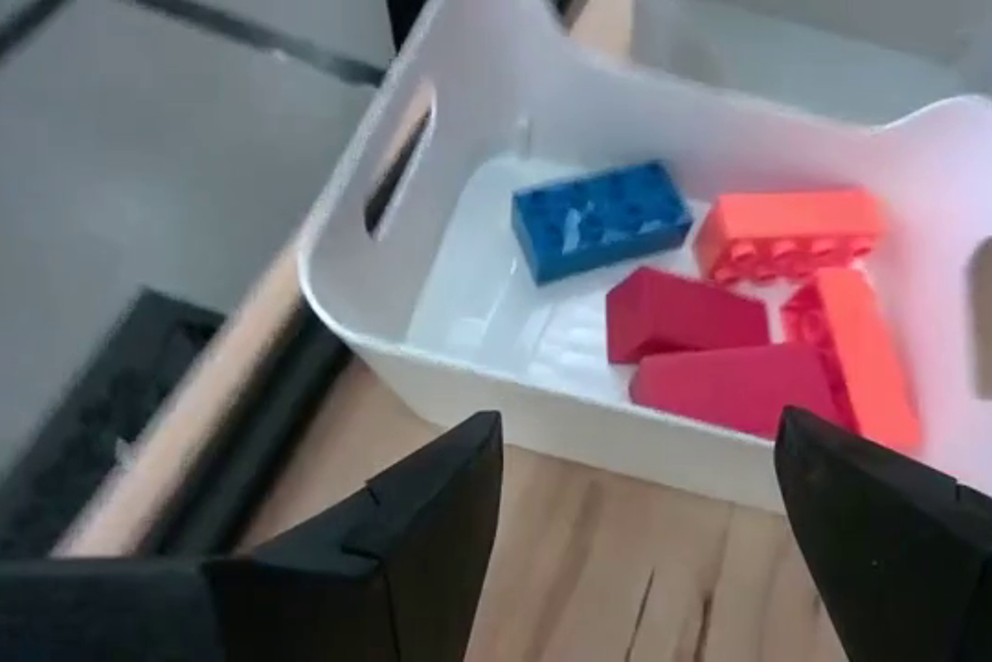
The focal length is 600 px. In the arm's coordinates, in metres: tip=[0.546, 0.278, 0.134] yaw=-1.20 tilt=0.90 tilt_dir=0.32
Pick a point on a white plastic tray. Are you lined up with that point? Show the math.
White plastic tray: at (480, 341)
Where the gripper would land if it went straight down: (593, 556)
Gap right in the image ≈ -0.043 m
Gap up in the image ≈ 0.074 m
Image right, in the arm's axes = (cos(yaw), sin(yaw)) = (cos(-1.20), sin(-1.20)) = (0.362, -0.932)
Image up, in the arm's axes = (-sin(yaw), cos(yaw)) = (0.932, 0.362)
Move = gap right · image right + gap up · image up = -0.043 · (0.362, -0.932) + 0.074 · (0.932, 0.362) = (0.053, 0.067) m
Goal = tip + move = (0.546, 0.278) + (0.053, 0.067) = (0.599, 0.345) m
Length of the move = √(0.053² + 0.067²) = 0.085 m
Lined up (within 0.02 m)? 0.085 ≥ 0.02, so no
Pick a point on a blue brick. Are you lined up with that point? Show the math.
Blue brick: at (603, 219)
Where the gripper would land if it went straight down: (593, 556)
Gap right in the image ≈ 0.002 m
Gap up in the image ≈ 0.115 m
Image right, in the arm's axes = (cos(yaw), sin(yaw)) = (cos(-1.20), sin(-1.20)) = (0.362, -0.932)
Image up, in the arm's axes = (-sin(yaw), cos(yaw)) = (0.932, 0.362)
Move = gap right · image right + gap up · image up = 0.002 · (0.362, -0.932) + 0.115 · (0.932, 0.362) = (0.108, 0.040) m
Goal = tip + move = (0.546, 0.278) + (0.108, 0.040) = (0.654, 0.318) m
Length of the move = √(0.108² + 0.040²) = 0.115 m
Lined up (within 0.02 m)? 0.115 ≥ 0.02, so no
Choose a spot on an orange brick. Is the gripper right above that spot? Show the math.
Orange brick: at (774, 236)
Where the gripper would land if it went straight down: (593, 556)
Gap right in the image ≈ 0.064 m
Gap up in the image ≈ 0.104 m
Image right, in the arm's axes = (cos(yaw), sin(yaw)) = (cos(-1.20), sin(-1.20)) = (0.362, -0.932)
Image up, in the arm's axes = (-sin(yaw), cos(yaw)) = (0.932, 0.362)
Move = gap right · image right + gap up · image up = 0.064 · (0.362, -0.932) + 0.104 · (0.932, 0.362) = (0.120, -0.022) m
Goal = tip + move = (0.546, 0.278) + (0.120, -0.022) = (0.666, 0.256) m
Length of the move = √(0.120² + (-0.022)²) = 0.122 m
Lined up (within 0.02 m)? 0.122 ≥ 0.02, so no
